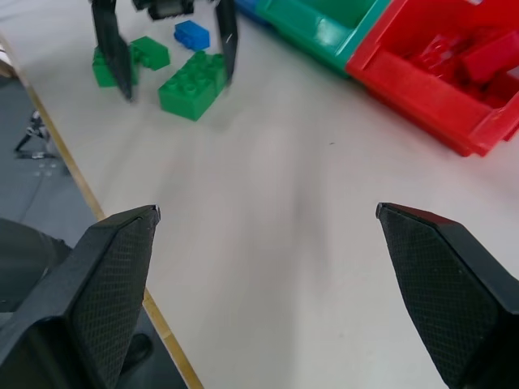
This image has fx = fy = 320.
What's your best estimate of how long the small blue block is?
3.6 cm
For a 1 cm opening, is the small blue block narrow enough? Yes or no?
no
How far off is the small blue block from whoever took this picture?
29.8 cm
